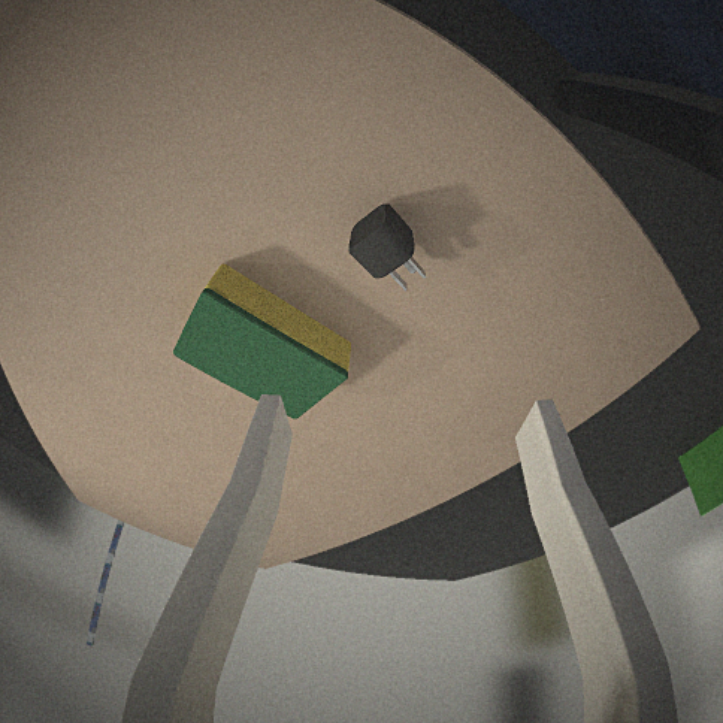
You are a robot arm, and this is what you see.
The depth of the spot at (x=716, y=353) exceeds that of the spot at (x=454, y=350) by 84.8 cm.
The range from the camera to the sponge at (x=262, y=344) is 21.1 cm.
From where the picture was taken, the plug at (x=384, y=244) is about 15.8 cm away.
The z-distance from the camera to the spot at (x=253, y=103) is 13.7 cm.
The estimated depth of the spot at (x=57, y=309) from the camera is 24.3 cm.
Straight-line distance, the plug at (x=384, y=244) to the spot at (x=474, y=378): 15.8 cm.
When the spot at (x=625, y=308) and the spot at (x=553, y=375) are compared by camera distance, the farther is the spot at (x=553, y=375).
